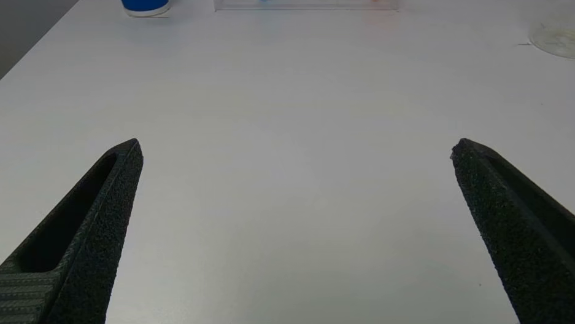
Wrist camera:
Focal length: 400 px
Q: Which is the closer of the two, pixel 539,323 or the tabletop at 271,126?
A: Closer: pixel 539,323
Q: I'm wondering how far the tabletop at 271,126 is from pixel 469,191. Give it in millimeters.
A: Straight line: 241 millimeters.
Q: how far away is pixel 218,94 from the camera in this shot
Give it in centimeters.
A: Looks like 37.9 centimeters.
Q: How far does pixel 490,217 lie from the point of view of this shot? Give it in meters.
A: The depth is 0.102 meters.
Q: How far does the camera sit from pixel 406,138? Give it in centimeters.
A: About 33.5 centimeters.
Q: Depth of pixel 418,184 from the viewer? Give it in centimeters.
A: That's 29.6 centimeters.
